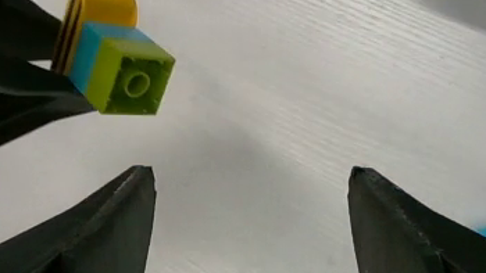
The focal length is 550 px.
A grasp on the green brick near (132,69) requires a jaw opening of about four centimetres.
Relative to the camera, the green brick near (132,69) sits at a depth of twenty-five centimetres.
